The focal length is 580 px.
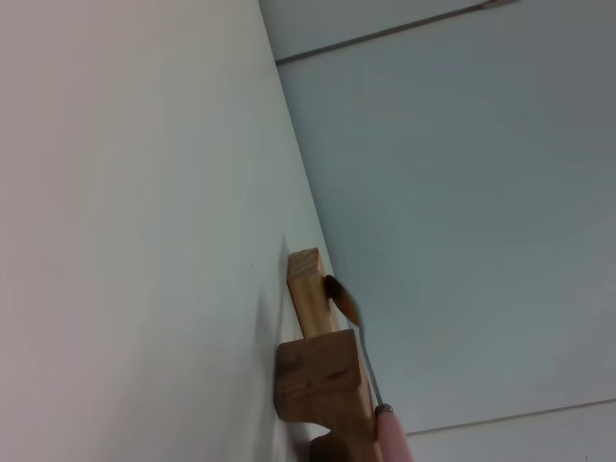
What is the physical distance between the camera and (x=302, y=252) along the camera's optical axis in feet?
1.015

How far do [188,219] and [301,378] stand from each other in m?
0.077

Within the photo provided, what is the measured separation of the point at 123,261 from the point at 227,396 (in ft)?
0.186

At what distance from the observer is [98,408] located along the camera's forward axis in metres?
0.093

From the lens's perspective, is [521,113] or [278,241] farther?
[521,113]

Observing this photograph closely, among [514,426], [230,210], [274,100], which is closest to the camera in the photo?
[230,210]

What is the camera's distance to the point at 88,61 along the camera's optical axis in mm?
122

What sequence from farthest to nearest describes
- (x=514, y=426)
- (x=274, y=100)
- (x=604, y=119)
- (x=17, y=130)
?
(x=514, y=426)
(x=604, y=119)
(x=274, y=100)
(x=17, y=130)

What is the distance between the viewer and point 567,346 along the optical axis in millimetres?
601

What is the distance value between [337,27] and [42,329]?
0.489 meters

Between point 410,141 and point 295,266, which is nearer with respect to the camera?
point 295,266

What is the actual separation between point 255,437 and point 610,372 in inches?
21.80

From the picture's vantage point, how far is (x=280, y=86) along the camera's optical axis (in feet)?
1.699

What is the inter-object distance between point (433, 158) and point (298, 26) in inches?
6.83

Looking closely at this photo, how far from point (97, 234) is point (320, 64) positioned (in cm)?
46.0

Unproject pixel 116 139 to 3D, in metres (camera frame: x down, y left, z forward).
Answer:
(-0.020, 0.039, 0.126)

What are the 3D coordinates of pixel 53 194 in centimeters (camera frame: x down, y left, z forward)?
(-0.6, 4.0, 9.6)

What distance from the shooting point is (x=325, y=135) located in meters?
0.558

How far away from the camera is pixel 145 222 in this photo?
130mm

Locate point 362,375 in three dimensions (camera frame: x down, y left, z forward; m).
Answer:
(0.049, -0.021, 0.201)

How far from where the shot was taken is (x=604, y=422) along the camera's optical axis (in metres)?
0.613

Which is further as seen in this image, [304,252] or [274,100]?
[274,100]

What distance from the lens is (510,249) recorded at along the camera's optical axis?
1.892 ft
